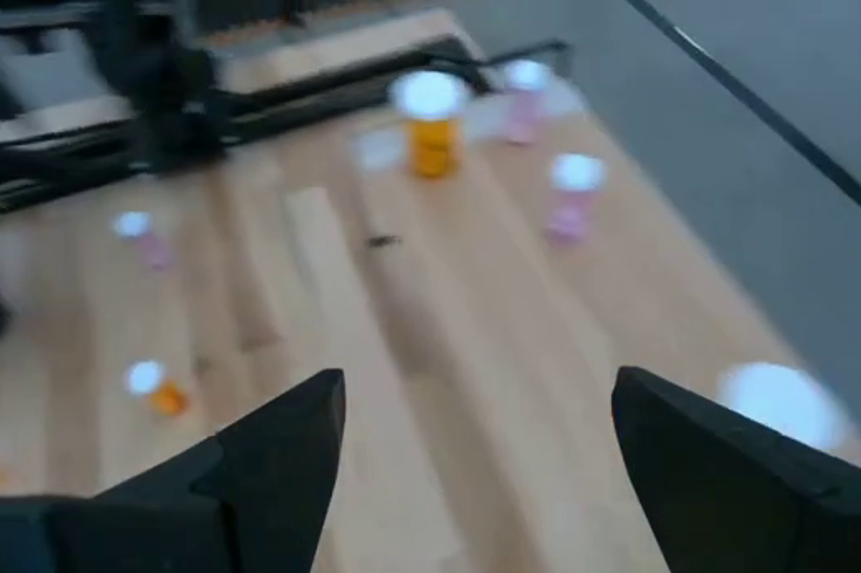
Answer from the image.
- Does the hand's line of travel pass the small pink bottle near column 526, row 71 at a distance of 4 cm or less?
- no
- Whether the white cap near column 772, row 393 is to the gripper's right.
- yes
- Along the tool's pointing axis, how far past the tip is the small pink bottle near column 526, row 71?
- I'd say 13 in.
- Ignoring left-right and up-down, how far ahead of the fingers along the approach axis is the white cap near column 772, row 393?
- That'd be 5 in.
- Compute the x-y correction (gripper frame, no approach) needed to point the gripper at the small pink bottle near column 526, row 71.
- The gripper should go 2 in right and 3 in up.
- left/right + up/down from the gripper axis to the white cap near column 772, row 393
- To line the gripper up with the white cap near column 772, row 393 in its own frame, it should move 6 in right and 3 in down.
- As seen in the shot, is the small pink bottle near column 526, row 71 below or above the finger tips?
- In the shot, the small pink bottle near column 526, row 71 is above the finger tips.
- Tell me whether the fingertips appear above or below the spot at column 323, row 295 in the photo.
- The fingertips appear below the spot at column 323, row 295 in the photo.
